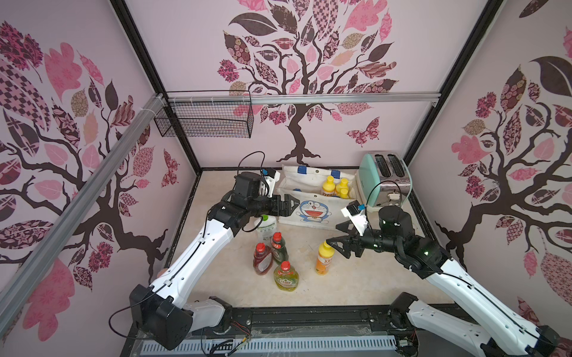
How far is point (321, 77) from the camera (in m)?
0.904
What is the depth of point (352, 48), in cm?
81.7
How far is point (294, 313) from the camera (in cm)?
78.3
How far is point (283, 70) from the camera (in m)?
0.876
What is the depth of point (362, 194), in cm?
108.9
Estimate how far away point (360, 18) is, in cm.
74.3
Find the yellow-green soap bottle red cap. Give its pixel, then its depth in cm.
(286, 277), 72.7 cm
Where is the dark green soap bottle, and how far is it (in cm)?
(279, 250), 78.2 cm
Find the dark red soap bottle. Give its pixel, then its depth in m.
(263, 258), 0.773 m
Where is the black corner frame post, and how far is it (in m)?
(144, 55), 0.795 m
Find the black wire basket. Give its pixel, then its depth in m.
(222, 120), 0.815 m
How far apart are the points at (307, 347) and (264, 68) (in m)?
1.032
